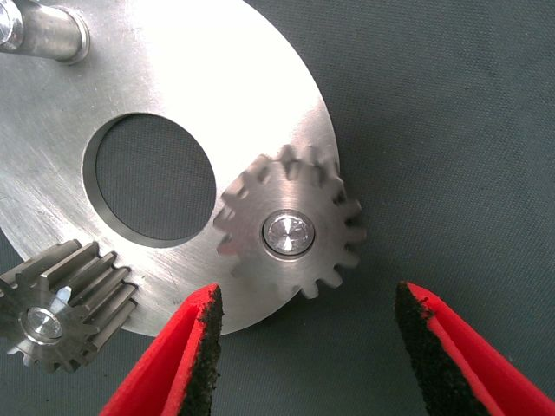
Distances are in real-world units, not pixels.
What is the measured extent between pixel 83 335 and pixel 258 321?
0.065 m

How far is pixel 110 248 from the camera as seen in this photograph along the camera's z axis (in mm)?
132

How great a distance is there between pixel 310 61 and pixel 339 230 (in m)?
0.056

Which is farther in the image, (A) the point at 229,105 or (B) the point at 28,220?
(B) the point at 28,220

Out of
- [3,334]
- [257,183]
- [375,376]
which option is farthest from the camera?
[375,376]

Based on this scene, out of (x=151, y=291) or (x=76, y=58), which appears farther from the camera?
(x=151, y=291)

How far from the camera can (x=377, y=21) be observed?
10.2cm

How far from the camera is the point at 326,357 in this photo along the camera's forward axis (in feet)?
0.478

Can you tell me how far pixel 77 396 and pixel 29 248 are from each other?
0.087 meters

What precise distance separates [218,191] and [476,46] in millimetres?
95

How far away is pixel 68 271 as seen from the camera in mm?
115

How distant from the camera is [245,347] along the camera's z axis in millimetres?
147

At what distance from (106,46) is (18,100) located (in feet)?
0.128

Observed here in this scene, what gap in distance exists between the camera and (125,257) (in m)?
0.132

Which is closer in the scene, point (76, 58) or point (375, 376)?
point (76, 58)

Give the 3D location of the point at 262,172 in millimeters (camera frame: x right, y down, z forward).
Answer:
(-5, -12, 94)

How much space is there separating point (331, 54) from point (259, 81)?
0.97 inches

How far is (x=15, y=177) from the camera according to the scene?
0.409 ft

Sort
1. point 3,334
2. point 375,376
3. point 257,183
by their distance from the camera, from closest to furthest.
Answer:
1. point 257,183
2. point 3,334
3. point 375,376

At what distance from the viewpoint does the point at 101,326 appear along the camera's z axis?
0.374 ft

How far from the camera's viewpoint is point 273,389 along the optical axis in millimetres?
155

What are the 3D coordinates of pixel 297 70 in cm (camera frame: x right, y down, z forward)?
(0.6, -4.5, 10.3)

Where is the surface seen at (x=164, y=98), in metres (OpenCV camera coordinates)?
(-0.038, -0.038, 0.110)
